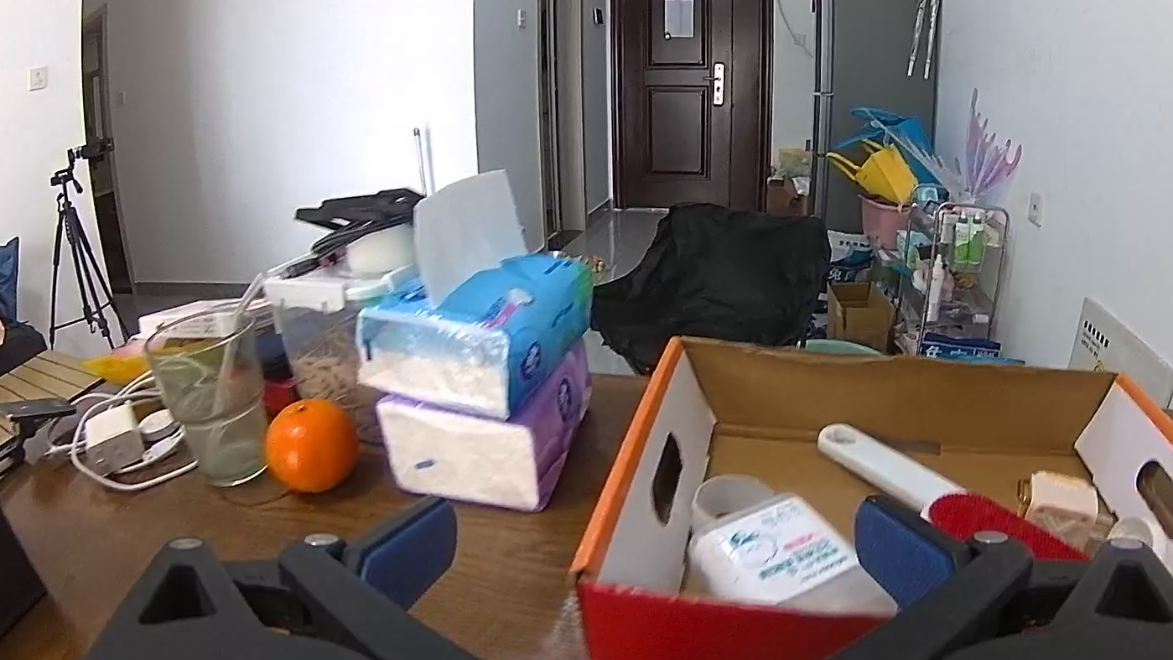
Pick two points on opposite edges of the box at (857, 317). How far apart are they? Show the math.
Physical size ≈ 22.7 cm
Opposite edges: (828, 317), (894, 317)
Size in pixels = 894 − 828 = 66 px
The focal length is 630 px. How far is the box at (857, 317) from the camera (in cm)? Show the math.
Depth = focal length × physical size ÷ size in pixels = 630 × 22.7 ÷ 66 = 216.7 cm
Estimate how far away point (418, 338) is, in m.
0.316
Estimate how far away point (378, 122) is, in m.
2.422
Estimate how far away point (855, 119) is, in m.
2.502
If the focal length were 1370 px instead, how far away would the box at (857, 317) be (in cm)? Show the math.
Depth = focal length × physical size ÷ size in pixels = 1370 × 22.7 ÷ 66 = 471.2 cm
